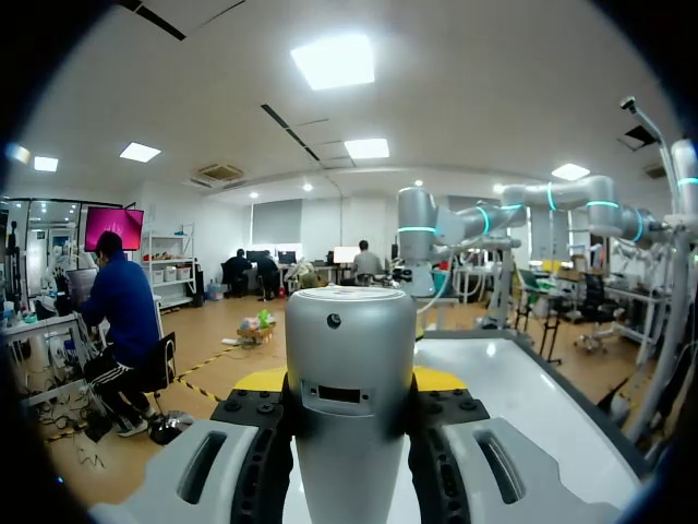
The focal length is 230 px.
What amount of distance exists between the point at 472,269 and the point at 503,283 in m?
2.416

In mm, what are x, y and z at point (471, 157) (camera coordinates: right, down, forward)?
(1899, -1825, 3083)

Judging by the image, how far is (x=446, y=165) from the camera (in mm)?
3558

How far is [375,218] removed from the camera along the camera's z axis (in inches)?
201.75

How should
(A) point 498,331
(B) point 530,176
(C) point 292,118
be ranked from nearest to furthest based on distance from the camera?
(A) point 498,331
(C) point 292,118
(B) point 530,176

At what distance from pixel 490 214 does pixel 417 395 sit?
2.621 feet

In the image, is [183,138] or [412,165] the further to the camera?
[412,165]

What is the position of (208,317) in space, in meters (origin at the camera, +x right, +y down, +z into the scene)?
(-2.484, 0.801, 3.319)

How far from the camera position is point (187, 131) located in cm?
189.9

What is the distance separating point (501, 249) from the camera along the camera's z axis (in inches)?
72.89

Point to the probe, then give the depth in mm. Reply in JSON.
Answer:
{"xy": [350, 403], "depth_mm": 71}

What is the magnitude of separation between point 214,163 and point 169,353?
11.149ft

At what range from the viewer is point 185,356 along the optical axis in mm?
1860

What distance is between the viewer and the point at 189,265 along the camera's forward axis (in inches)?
156.04

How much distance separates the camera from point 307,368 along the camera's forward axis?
0.244 ft

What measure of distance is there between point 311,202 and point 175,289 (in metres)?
3.681

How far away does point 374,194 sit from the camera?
16.654 ft
